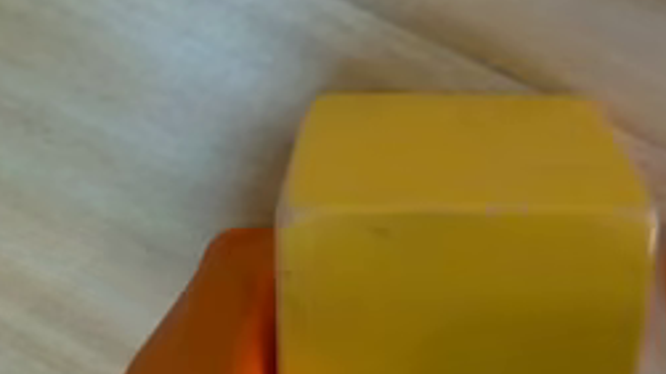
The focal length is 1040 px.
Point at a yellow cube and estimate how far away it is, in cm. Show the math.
Pixel: (463, 237)
Edges: (279, 306), (643, 306)
Span in pixels = 643 − 279 = 364 px
Real span ≈ 3.9 cm
Depth = focal length × real span ÷ span in pixels = 1040 × 3.9 ÷ 364 = 11.1 cm
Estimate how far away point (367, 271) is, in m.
0.110
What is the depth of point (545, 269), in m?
0.111
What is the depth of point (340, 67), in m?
0.139
